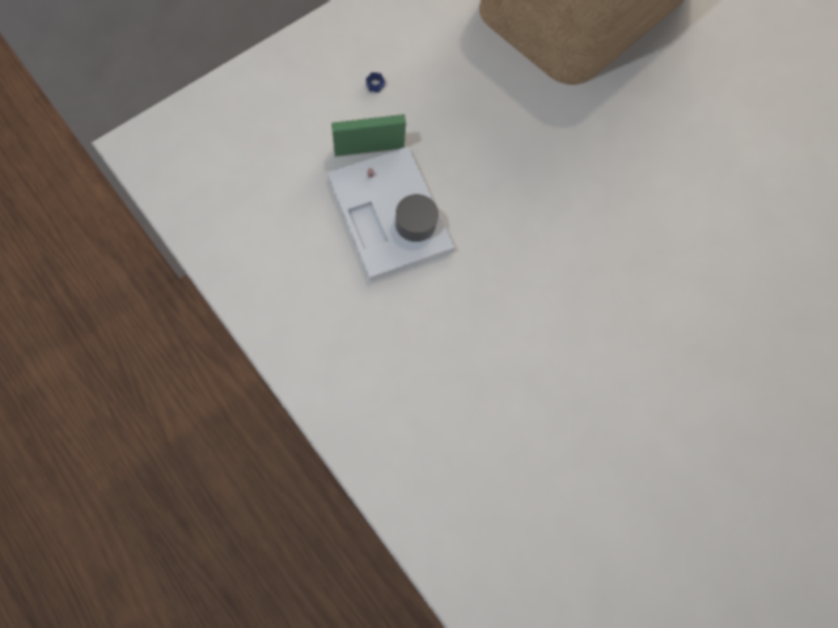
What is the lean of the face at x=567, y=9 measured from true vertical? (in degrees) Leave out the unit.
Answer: 0
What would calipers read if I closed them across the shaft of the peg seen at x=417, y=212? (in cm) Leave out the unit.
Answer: 4.2
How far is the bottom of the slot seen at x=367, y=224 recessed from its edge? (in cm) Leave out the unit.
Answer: 0.8
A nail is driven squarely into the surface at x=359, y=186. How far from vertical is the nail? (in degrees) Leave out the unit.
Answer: 0
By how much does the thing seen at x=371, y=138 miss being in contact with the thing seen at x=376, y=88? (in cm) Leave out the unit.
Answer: 6.3
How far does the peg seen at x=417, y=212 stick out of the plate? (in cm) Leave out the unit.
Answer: 2.2
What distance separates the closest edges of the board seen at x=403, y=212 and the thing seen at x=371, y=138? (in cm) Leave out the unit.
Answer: 0.6
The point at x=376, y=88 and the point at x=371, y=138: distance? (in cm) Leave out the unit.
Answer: 7.9
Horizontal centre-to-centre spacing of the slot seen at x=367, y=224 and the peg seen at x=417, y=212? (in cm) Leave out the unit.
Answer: 4.8
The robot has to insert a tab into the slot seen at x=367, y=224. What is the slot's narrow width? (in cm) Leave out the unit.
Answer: 2.6
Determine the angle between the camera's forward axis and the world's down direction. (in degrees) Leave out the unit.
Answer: 19
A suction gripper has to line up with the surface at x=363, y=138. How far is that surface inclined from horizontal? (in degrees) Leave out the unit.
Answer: 90
